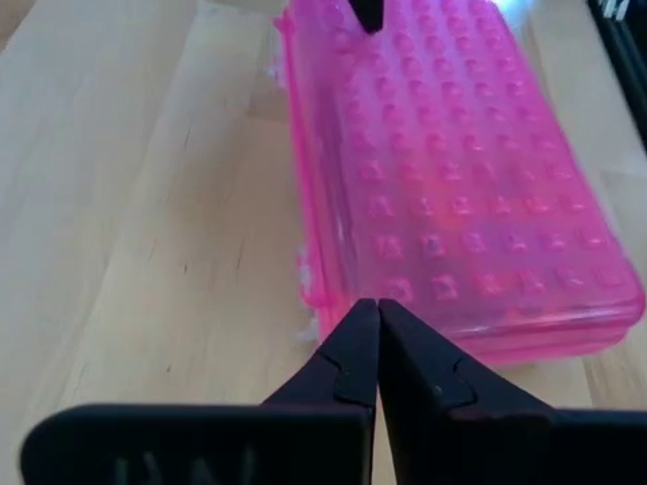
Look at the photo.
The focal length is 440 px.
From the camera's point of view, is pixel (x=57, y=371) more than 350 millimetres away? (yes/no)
No

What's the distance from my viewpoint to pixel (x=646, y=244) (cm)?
Around 26.3 centimetres

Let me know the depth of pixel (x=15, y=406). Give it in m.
Around 0.167 metres

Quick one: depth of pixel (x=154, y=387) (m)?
Around 0.178 metres

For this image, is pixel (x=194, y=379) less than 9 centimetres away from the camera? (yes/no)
No

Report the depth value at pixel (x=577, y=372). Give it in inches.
Around 8.4 inches

